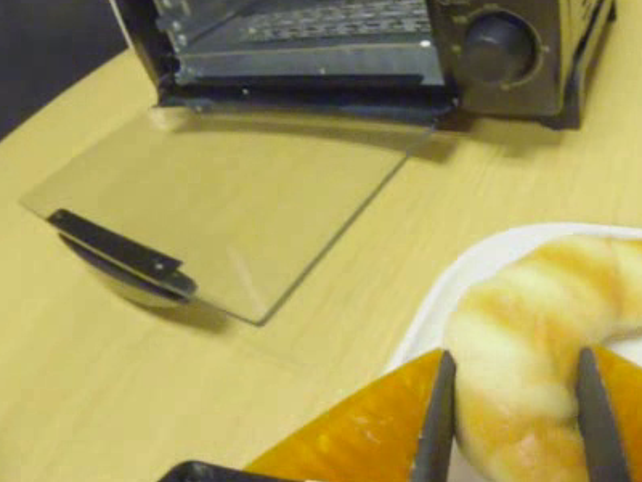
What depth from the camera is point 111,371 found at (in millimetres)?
244

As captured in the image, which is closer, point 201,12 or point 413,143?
point 413,143

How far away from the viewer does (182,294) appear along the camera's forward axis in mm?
216

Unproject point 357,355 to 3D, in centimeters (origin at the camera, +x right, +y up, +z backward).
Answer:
(1.2, -5.0, -19.8)

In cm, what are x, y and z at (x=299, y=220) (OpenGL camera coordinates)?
(-1.2, 1.2, -27.6)

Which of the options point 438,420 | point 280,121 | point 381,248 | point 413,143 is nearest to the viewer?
point 438,420

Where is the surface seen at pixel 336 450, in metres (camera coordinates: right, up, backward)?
(-0.001, -0.051, -0.104)

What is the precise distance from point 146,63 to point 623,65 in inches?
14.83

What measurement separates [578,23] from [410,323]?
194 millimetres

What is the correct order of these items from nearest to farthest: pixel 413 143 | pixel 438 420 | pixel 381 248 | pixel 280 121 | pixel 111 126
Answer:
pixel 438 420 → pixel 381 248 → pixel 413 143 → pixel 280 121 → pixel 111 126

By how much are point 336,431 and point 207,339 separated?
0.136 m

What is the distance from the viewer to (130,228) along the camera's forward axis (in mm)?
337

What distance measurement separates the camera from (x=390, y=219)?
0.249m

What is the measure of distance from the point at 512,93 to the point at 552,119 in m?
0.034

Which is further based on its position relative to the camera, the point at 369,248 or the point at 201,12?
the point at 201,12

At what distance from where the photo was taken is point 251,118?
394mm

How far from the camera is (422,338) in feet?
0.594

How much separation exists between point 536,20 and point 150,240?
0.263 metres

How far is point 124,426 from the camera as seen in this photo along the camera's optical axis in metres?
0.215

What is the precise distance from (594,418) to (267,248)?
19.2 centimetres

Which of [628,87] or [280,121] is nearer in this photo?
[628,87]

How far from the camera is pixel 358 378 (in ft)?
0.625

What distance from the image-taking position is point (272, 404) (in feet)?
0.646
